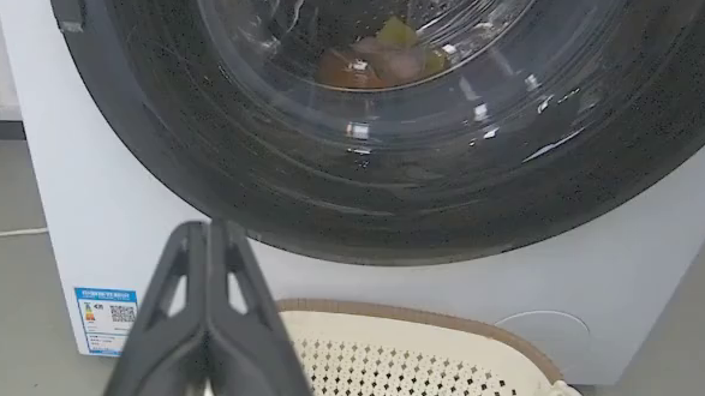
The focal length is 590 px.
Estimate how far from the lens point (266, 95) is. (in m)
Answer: 0.493 m.
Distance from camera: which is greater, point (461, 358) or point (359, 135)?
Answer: Farther: point (461, 358)
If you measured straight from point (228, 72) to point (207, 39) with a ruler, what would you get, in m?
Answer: Best guess: 0.033 m.
